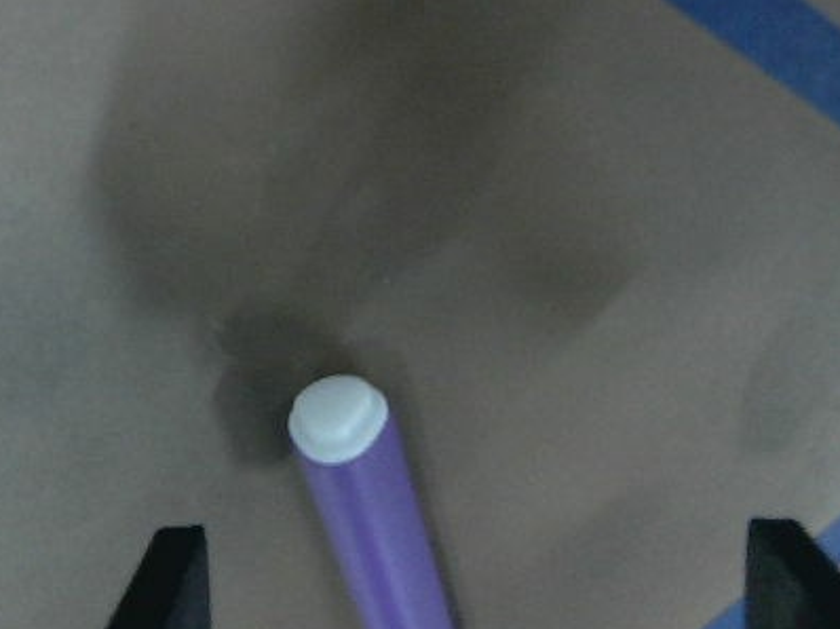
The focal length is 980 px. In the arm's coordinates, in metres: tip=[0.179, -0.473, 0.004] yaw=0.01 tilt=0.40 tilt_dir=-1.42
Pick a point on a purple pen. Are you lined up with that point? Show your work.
Purple pen: pixel (345, 435)
Going straight down, the gripper lands at: (463, 500)
Error right in the image ≈ -0.020 m
Error up in the image ≈ 0.027 m
Image right, in the arm's axes = (cos(yaw), sin(yaw)) = (cos(0.01), sin(0.01)) = (1.000, 0.010)
Image up, in the arm's axes = (-sin(yaw), cos(yaw)) = (-0.010, 1.000)
Move = error right × image right + error up × image up = -0.020 × (1.000, 0.010) + 0.027 × (-0.010, 1.000) = (-0.020, 0.027) m
New position = tip + move = (0.179, -0.473) + (-0.020, 0.027) = (0.159, -0.446) m
Distance to move = √((-0.020)² + 0.027²) = 0.034 m
Lined up (within 0.02 m)? 0.034 ≥ 0.02, so no
